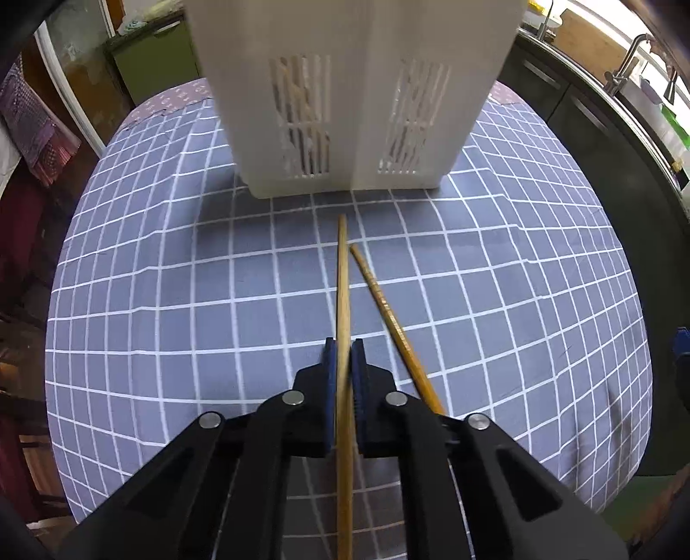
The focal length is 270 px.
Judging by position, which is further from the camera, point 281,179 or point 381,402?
point 281,179

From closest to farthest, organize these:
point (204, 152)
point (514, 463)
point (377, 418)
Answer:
point (514, 463) → point (377, 418) → point (204, 152)

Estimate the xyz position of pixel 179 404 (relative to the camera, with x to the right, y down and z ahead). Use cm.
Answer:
(-9.0, 6.8, 11.5)

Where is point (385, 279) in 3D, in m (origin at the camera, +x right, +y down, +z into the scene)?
(0.024, -0.001, 0.147)

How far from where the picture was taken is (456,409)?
122 millimetres

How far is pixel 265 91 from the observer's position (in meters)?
0.089

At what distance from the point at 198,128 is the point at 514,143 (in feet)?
1.070

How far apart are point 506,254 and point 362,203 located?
105 mm

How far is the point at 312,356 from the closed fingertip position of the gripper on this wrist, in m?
0.015

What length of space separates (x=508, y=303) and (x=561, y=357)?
0.062 meters

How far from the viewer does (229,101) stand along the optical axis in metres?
0.090

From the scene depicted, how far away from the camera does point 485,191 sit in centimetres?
17.7

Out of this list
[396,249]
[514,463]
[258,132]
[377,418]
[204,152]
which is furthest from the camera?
[204,152]

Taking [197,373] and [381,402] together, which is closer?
[381,402]

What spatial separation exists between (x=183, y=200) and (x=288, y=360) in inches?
5.48

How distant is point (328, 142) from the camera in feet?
0.409

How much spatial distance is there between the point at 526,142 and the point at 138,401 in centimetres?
42.0

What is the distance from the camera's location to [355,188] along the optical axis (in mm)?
165

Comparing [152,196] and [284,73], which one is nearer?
[284,73]

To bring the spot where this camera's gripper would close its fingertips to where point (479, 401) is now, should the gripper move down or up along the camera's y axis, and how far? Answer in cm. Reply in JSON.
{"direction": "down", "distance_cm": 3.2}

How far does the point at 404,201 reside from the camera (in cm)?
16.8

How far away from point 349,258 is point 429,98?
98 mm

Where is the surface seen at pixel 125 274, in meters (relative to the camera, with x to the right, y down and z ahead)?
(-0.153, -0.005, 0.141)

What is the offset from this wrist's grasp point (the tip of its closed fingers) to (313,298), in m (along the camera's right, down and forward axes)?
(-0.015, -0.026, 0.011)

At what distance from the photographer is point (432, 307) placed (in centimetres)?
14.2

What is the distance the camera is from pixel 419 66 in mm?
82

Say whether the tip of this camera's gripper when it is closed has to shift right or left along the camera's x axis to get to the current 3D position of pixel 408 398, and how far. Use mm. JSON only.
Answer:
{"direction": "right", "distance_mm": 21}
